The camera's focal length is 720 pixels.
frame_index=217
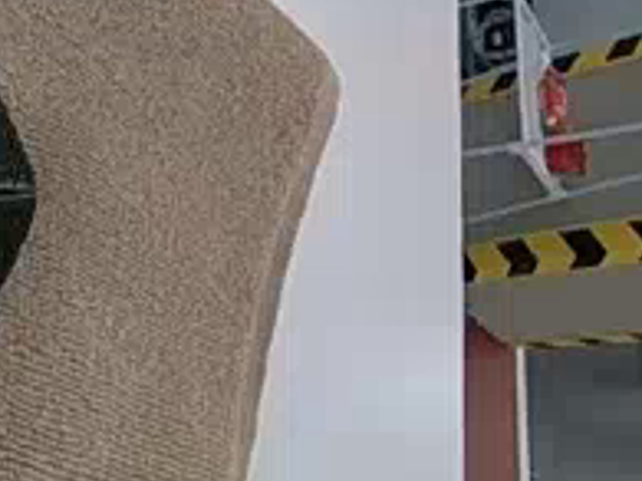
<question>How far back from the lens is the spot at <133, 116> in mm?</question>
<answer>246 millimeters.</answer>
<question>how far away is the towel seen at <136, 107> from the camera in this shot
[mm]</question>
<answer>247 millimeters.</answer>
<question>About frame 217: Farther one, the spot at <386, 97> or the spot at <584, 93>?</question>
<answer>The spot at <584, 93>.</answer>
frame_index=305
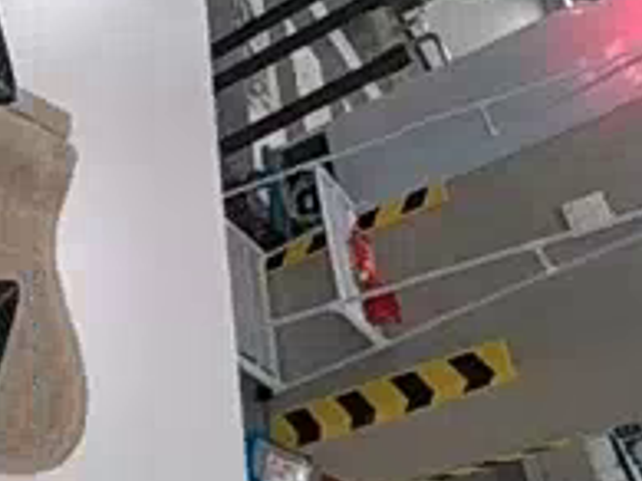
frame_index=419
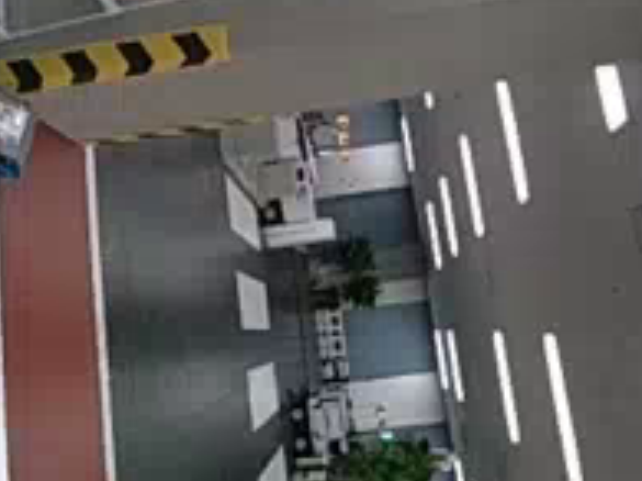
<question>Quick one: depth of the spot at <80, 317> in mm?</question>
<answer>2917 millimeters.</answer>
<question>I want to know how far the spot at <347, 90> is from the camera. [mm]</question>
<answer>2741 millimeters.</answer>
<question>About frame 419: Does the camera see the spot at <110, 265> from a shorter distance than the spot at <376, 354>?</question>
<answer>Yep.</answer>
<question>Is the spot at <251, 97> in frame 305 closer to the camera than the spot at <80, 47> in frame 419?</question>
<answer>Nope.</answer>
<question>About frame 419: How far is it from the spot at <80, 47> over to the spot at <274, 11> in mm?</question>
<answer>636 millimeters.</answer>
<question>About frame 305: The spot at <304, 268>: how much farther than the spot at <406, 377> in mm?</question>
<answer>368 millimeters.</answer>
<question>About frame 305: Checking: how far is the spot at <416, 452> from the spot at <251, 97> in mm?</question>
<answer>1873 millimeters.</answer>
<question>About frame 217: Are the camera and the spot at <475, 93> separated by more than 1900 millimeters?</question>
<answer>Yep.</answer>
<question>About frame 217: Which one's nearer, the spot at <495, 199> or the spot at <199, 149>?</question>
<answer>The spot at <199, 149>.</answer>
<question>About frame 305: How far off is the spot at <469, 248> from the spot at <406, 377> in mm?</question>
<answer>454 millimeters.</answer>
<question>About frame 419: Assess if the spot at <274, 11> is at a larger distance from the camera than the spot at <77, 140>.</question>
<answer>Nope.</answer>
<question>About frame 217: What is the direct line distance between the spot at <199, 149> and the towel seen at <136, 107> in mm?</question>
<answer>31 millimeters.</answer>
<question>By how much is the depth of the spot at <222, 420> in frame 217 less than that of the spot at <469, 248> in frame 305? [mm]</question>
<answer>2062 millimeters.</answer>
